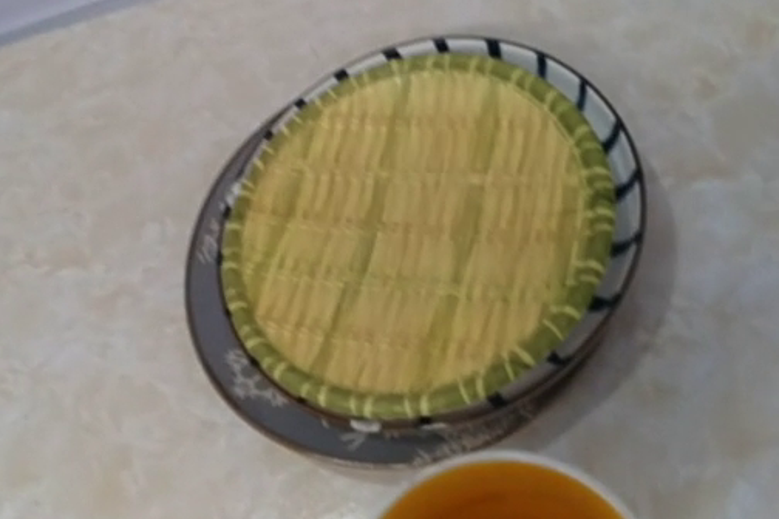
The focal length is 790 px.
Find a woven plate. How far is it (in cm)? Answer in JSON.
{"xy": [419, 227], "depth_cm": 35.1}
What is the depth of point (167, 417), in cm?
38.4
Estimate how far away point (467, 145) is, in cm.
35.6
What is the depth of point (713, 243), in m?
0.33
